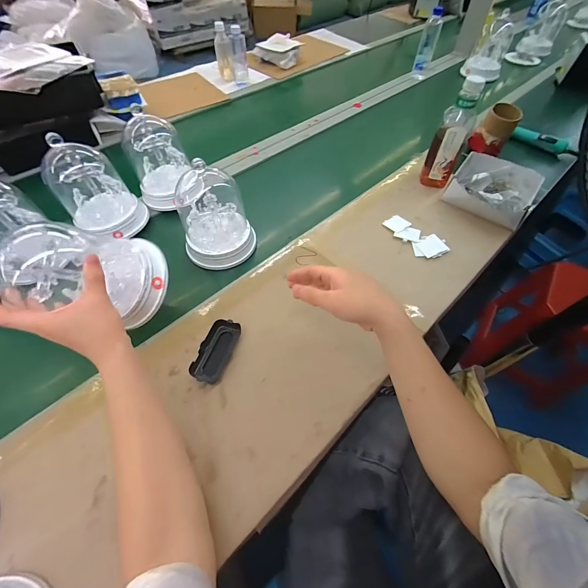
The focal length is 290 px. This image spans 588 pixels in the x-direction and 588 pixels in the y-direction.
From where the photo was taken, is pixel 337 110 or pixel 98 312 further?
pixel 337 110

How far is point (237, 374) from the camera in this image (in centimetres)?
49.3

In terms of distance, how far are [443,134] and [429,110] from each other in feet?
3.654

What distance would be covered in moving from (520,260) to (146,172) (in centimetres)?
157.1

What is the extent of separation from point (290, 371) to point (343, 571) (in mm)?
288

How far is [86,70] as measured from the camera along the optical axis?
0.784 meters

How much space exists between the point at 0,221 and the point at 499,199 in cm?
109.7

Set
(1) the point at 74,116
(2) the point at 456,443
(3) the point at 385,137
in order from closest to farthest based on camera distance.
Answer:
(2) the point at 456,443 → (1) the point at 74,116 → (3) the point at 385,137

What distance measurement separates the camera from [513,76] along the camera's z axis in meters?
1.454

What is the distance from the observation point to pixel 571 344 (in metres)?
1.010

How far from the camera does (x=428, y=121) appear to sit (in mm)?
1586

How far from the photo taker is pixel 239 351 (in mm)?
512

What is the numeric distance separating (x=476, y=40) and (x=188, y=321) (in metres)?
1.663

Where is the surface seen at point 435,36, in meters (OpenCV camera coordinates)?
(0.551, -1.005, 1.094)

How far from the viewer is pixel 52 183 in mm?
567

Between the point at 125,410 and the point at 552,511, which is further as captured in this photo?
the point at 125,410

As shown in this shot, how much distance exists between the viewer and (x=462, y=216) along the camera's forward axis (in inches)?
27.70

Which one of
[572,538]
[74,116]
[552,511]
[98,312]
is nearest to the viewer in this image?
[572,538]

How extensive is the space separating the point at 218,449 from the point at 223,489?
0.166 feet

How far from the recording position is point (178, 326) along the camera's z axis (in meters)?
0.556

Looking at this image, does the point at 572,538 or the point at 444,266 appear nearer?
the point at 572,538

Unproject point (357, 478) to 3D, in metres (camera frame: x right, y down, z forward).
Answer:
(0.096, 0.277, 0.440)

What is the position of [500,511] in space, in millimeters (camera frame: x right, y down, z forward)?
(199, 209, 279)
